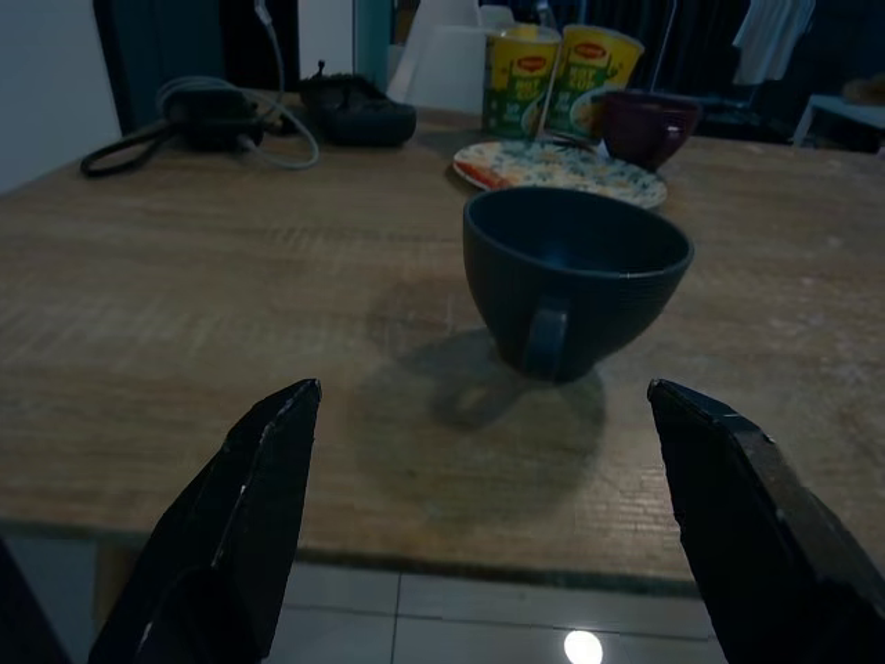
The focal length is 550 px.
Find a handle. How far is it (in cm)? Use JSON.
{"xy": [542, 356], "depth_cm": 19.6}
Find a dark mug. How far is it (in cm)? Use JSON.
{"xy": [573, 245], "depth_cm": 28.6}
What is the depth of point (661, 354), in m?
0.290
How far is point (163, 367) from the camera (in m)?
0.249
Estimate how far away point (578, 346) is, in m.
0.225
